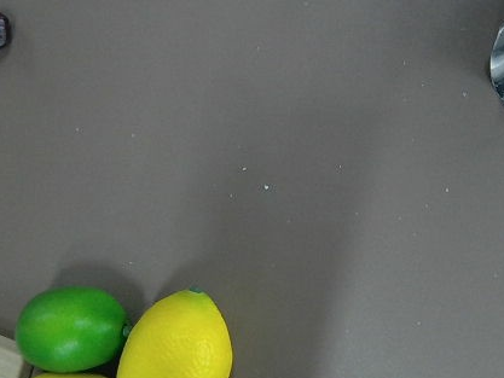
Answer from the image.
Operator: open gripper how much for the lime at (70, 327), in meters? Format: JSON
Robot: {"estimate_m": 0.066}
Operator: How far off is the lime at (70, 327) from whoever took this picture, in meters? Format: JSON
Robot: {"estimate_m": 0.341}
